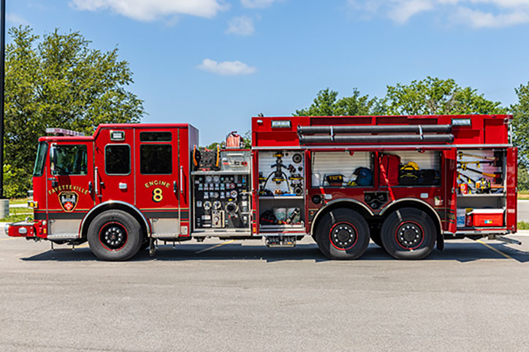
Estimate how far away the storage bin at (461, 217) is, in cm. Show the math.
Opposite edges: (461, 208), (461, 227)
Actual size ≈ 37.9 cm
Apparent size = 227 − 208 = 19 px
Focal length ≈ 480 px
Depth = focal length × actual size ÷ apparent size = 480 × 37.9 ÷ 19 = 957.5 cm
